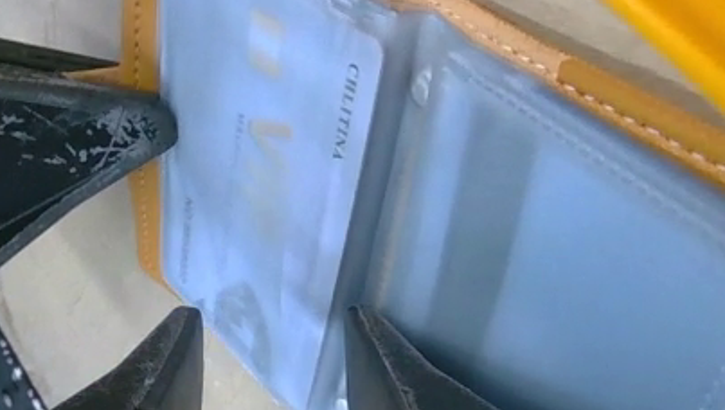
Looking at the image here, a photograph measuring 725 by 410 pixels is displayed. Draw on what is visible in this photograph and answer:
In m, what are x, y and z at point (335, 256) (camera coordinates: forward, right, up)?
(0.141, -0.005, -0.009)

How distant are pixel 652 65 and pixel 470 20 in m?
0.027

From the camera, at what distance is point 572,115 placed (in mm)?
104

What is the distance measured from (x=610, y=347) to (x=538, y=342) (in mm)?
12

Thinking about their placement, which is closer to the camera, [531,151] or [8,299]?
[531,151]

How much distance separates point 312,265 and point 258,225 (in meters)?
0.017

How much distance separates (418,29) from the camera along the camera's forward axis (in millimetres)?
121

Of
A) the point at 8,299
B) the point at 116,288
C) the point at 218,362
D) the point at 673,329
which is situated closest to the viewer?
the point at 673,329

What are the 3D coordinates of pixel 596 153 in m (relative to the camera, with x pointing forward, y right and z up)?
(0.102, 0.029, 0.006)

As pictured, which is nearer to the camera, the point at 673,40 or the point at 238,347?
the point at 673,40

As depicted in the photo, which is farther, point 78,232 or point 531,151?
point 78,232

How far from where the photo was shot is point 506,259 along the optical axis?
0.117 meters

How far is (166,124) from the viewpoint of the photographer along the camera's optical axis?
0.166 metres

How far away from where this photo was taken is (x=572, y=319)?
0.110 metres

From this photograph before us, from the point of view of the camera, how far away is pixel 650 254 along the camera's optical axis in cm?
9.9

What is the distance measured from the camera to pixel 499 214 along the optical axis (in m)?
0.116

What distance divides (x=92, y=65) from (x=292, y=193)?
61 mm

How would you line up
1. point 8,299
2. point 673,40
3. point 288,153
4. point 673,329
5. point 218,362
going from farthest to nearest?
1. point 8,299
2. point 218,362
3. point 288,153
4. point 673,329
5. point 673,40

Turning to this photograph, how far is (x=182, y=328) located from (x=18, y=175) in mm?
60

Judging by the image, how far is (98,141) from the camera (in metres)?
0.161

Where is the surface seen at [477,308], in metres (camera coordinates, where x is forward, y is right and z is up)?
(0.124, 0.018, -0.016)

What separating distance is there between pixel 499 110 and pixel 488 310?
1.23 inches

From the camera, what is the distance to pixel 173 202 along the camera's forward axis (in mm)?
180
